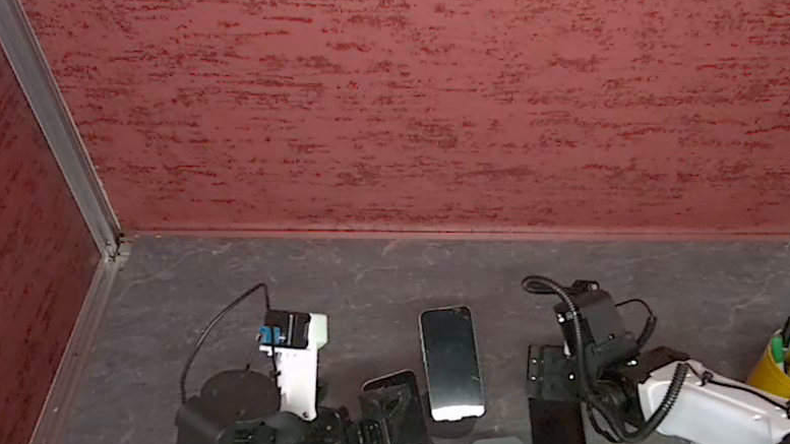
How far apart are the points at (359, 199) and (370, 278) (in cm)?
13.4
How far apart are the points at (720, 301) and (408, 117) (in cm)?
56.4
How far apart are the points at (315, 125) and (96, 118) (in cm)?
32.5
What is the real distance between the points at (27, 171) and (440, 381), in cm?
64.8
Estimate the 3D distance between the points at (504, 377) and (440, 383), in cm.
14.7
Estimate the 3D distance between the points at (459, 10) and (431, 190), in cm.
30.9
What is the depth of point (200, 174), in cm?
116.8
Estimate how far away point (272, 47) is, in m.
0.989
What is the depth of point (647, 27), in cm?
96.9
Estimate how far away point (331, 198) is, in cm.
120.8
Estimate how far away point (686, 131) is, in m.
1.106
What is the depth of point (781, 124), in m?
1.097
